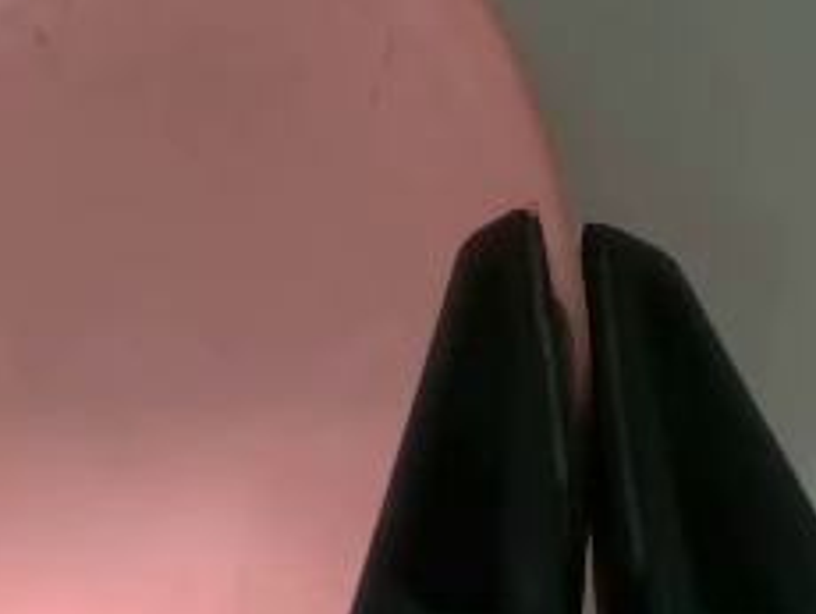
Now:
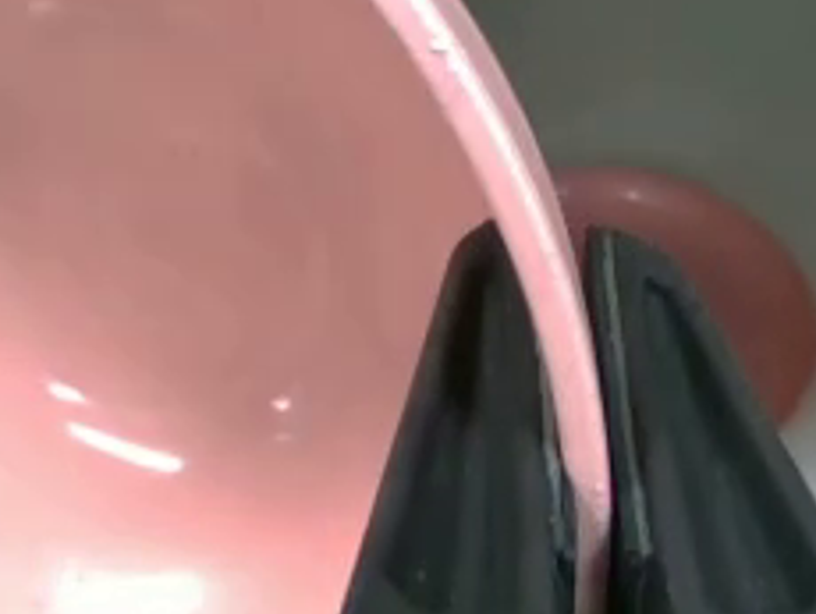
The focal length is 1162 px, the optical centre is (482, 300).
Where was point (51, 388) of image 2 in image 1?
out of view
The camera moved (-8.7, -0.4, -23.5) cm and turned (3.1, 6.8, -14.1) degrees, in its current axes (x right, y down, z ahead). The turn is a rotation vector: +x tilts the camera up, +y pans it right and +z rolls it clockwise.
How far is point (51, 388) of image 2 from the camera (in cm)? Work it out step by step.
Same point in image 1: out of view, so can't triangulate
Depth by eye ≈ 16.3 cm
